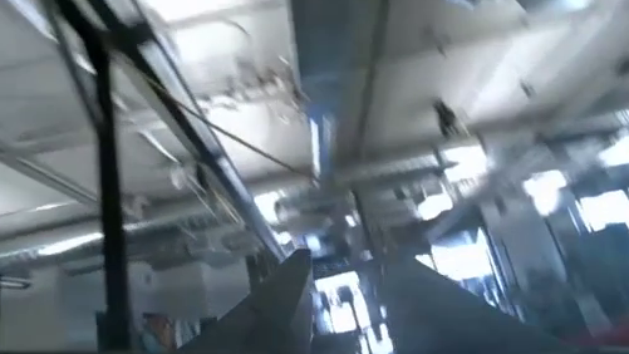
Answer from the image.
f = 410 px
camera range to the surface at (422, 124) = 269 centimeters
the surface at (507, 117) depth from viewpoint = 281 centimeters
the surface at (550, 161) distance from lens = 303 centimeters
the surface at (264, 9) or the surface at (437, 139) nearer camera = The surface at (264, 9)
